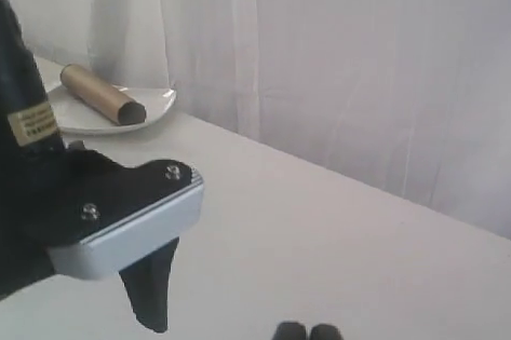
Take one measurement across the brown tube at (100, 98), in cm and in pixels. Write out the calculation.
True size ≈ 5.0 cm
Opposite edges: (94, 109), (111, 84)
Size in pixels = √((111 - 94)² + (109 - 84)²) = 30 px
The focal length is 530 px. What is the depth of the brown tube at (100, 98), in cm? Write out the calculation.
Distance = focal length × true size / size in pixels = 530 × 5.0 / 30 = 88.3 cm
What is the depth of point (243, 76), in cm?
84.4
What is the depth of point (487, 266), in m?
0.627
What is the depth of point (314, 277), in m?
0.583
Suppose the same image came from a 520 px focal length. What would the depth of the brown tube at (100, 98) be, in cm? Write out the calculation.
Distance = focal length × true size / size in pixels = 520 × 5.0 / 30 = 86.7 cm
